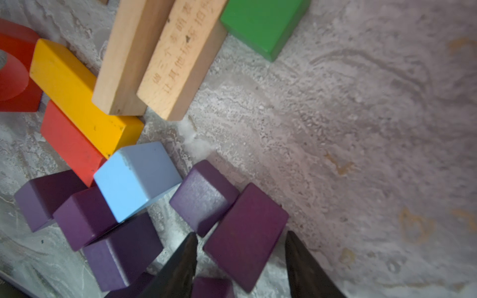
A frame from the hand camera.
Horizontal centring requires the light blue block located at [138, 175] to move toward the right.
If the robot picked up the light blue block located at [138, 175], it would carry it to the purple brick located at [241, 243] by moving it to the right in the frame.
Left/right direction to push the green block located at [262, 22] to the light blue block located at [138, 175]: left.
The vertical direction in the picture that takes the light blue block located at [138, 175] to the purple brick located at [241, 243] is down.
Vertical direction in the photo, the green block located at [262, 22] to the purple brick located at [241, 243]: down.
